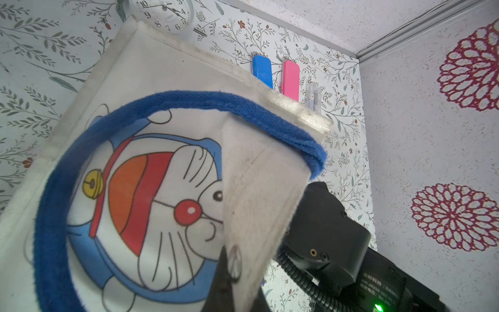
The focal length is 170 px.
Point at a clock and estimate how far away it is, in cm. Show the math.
Position in the image: (167, 14)
Edges: (136, 17), (192, 17)
Apparent size = 192 - 136 = 56 px
True size ~ 8.9 cm
Depth = focal length * true size / apparent size = 170 * 8.9 / 56 = 27.0 cm
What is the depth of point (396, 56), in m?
0.600
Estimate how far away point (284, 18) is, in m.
0.488
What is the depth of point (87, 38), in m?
0.271
